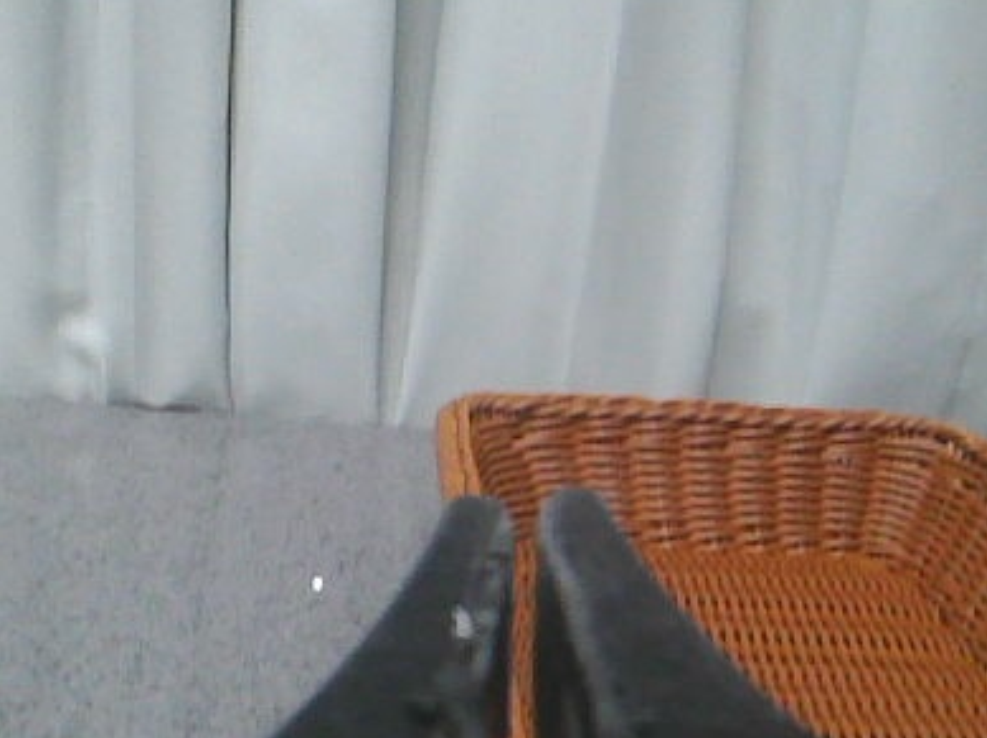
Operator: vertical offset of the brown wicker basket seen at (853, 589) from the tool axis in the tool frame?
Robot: You'd move 222 mm down.
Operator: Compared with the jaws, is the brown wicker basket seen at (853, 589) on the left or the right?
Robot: I'd say right.
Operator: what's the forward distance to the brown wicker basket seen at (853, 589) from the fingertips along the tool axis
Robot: Roughly 335 mm ahead of the tips.
